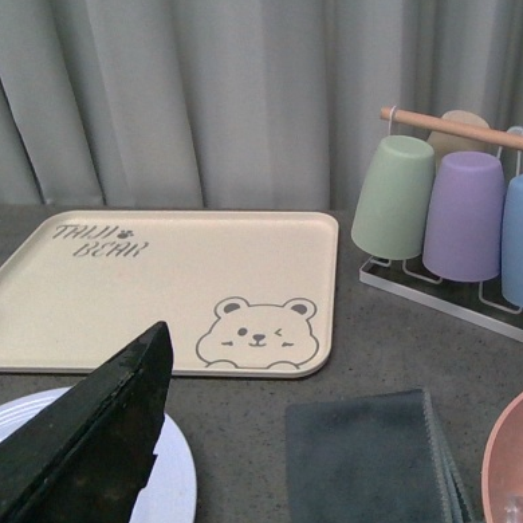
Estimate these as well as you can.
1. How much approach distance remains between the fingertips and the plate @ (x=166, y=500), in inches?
5.3
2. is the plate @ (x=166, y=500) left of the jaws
Yep
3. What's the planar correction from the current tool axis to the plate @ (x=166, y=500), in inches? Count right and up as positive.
(-4.8, -10.8)
